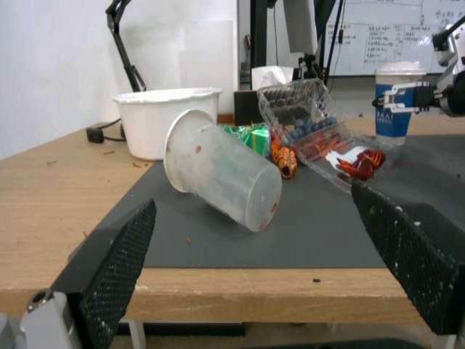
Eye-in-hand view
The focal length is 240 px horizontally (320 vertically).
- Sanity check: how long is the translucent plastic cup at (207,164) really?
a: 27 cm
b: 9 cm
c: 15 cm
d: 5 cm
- c: 15 cm
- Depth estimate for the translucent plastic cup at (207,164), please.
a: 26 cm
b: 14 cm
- a: 26 cm
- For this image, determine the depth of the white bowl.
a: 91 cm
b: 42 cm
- b: 42 cm
